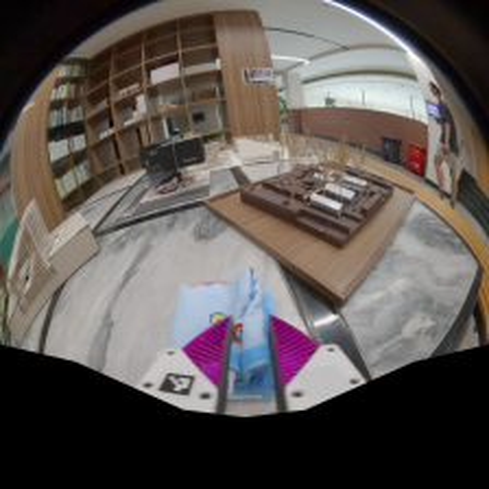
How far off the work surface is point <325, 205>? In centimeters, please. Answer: It's 4.2 cm up.
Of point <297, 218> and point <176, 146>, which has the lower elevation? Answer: Point <297, 218> is lower.
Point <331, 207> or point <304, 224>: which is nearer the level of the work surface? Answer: It's point <304, 224>.
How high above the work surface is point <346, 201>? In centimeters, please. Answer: Its height is 4.1 cm.
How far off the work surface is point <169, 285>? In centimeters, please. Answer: It's 0.0 cm up.
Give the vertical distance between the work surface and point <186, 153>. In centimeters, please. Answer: It's 14.1 cm up.
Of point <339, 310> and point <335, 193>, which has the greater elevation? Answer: It's point <335, 193>.
